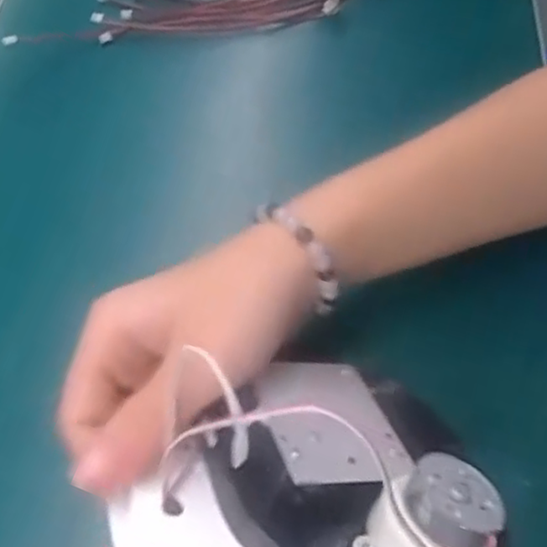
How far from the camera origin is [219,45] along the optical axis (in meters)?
0.395

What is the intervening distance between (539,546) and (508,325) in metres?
0.085

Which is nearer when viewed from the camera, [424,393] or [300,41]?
[424,393]

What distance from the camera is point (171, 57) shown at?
0.399 meters

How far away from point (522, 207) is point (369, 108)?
171 mm

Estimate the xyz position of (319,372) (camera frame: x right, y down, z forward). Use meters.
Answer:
(0.015, 0.033, 0.238)

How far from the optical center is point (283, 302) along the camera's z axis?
0.230 meters

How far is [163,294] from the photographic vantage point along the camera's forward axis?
22.2 cm

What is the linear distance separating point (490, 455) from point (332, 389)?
0.090m

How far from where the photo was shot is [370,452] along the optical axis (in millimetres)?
214

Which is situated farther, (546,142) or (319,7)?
(319,7)

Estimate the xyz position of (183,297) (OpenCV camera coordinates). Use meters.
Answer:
(-0.031, 0.007, 0.222)

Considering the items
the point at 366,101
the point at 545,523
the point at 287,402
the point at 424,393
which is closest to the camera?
the point at 287,402

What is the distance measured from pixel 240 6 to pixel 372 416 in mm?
277

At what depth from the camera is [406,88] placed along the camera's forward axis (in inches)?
16.50

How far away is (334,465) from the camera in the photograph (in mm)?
206

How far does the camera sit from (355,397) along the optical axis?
0.234m

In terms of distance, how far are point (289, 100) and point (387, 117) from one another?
0.067m

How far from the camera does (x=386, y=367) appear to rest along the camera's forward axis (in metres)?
0.303

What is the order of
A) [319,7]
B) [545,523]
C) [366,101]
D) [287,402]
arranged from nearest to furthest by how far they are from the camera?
[287,402] → [545,523] → [319,7] → [366,101]

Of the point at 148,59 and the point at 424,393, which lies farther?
the point at 148,59

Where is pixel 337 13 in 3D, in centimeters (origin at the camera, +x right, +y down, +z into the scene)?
(4.0, -16.3, 38.7)
